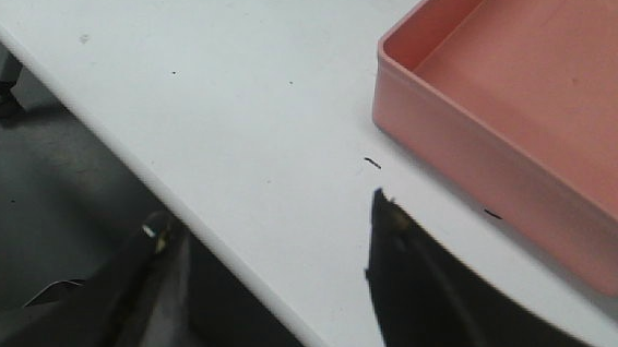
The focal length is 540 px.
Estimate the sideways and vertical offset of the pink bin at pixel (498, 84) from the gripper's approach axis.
right: 0.196 m, then down: 0.080 m
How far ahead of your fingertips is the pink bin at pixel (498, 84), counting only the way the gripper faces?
0.348 m
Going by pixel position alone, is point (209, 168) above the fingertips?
yes
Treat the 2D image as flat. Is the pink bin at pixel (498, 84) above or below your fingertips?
above
